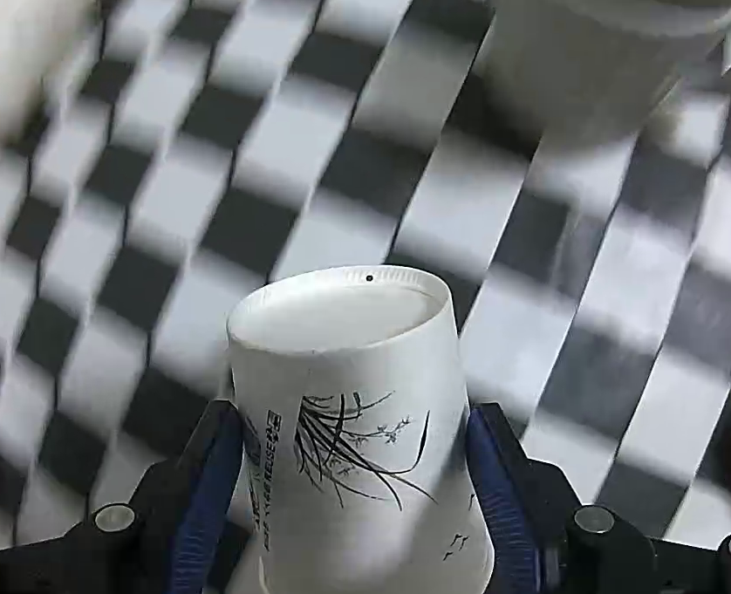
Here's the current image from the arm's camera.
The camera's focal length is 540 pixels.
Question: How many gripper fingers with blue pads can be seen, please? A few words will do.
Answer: Two gripper fingers.

Question: Guess how far the spot at (293, 130) is from the lens. Measure in cm. Just the number.
Answer: 16.1

Question: Where along the depth axis is the spot at (725, 235), counting from the camera in cm? Just the number.
Answer: 13.9

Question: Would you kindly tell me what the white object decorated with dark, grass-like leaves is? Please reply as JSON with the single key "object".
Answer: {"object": "paper cup"}

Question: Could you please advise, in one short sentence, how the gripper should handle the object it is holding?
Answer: Please squeeze it only lightly, as its thin sides could be crushed.

Question: is the ink bamboo drawing at (358, 461) more distant from the lens than the checkered cloth at (270, 121)
Yes or no?
Answer: no

Question: Distance of the spot at (705, 122) from the lens in cm? Just the number.
Answer: 14.4

